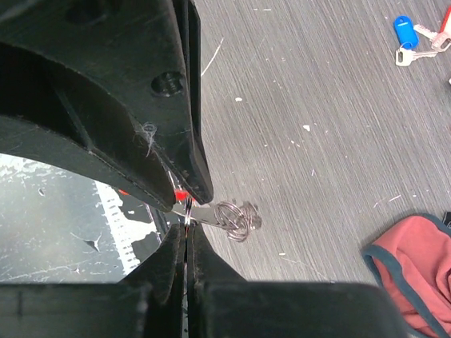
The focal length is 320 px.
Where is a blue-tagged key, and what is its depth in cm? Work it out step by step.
Position in the image: (404, 26)
Opposite edges: (400, 16), (412, 49)
Size in pixels = sqrt((412 - 400)^2 + (49 - 16)^2) = 35 px
Real size: about 5.0 cm
Depth = focal length * real size / size in pixels = 320 * 5.0 / 35 = 45.7 cm
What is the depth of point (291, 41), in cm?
45.3
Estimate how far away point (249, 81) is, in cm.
46.1
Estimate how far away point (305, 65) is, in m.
0.449
